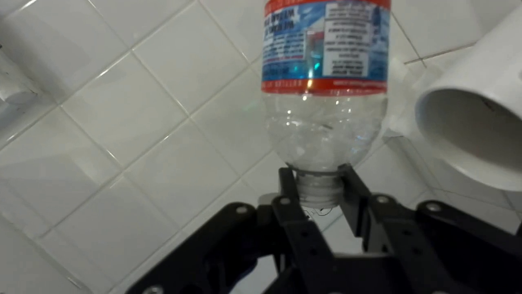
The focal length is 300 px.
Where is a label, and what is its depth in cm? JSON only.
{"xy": [325, 42], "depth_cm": 12.8}
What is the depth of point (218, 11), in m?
0.39
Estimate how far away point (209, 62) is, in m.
0.40
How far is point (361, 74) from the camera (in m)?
0.13
